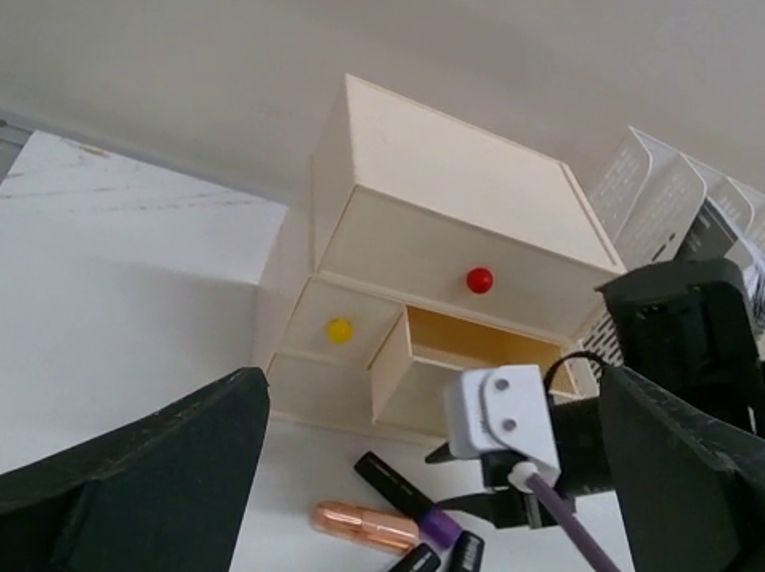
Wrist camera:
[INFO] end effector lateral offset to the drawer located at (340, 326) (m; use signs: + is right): -0.076
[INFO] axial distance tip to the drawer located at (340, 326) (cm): 20.2
